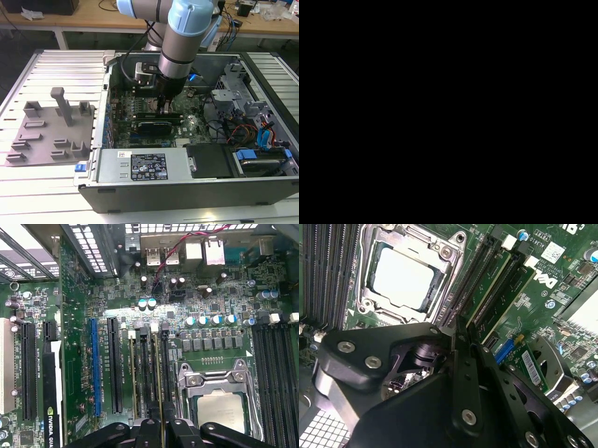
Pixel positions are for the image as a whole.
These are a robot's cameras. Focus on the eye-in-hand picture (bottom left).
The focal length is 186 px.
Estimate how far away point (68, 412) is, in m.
0.111
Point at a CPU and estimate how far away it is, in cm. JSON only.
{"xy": [219, 410], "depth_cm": 17.3}
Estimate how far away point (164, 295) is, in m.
0.187
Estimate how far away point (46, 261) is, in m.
0.150
